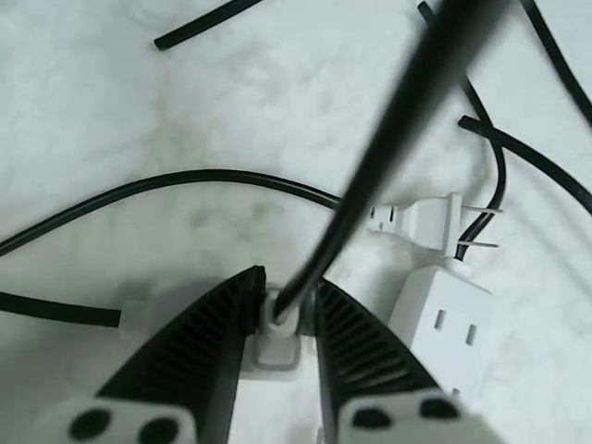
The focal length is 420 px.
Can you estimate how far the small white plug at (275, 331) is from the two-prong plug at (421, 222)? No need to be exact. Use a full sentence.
The segment joining the two-prong plug at (421, 222) and the small white plug at (275, 331) has a length of 72 millimeters.
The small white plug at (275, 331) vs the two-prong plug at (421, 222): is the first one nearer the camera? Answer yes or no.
Yes.
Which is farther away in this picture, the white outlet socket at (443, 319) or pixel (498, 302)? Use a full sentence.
Checking the white outlet socket at (443, 319) against pixel (498, 302), the farther from the camera turns out to be pixel (498, 302).
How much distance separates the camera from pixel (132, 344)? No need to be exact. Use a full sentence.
From the lens, pixel (132, 344) is about 139 millimeters away.
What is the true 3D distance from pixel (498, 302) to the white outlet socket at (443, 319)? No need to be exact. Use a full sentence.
The straight-line distance between pixel (498, 302) and the white outlet socket at (443, 319) is 37 millimeters.
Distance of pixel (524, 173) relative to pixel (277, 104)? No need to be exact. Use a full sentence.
Measured in 3D, the distance from pixel (277, 104) to pixel (524, 173) is 108 millimeters.
